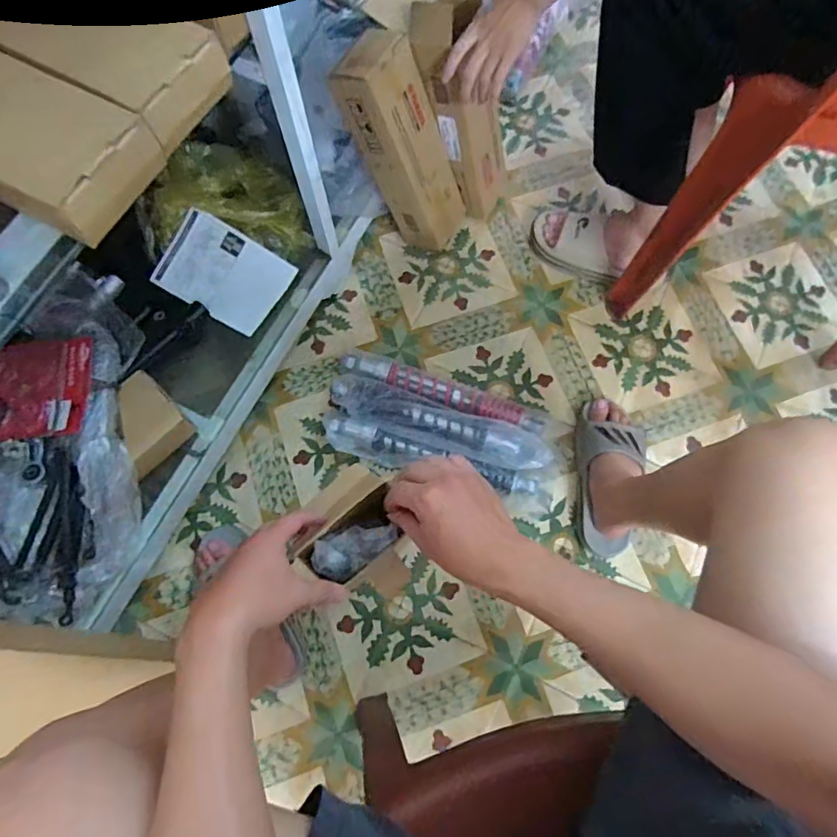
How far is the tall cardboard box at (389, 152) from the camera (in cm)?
89.6
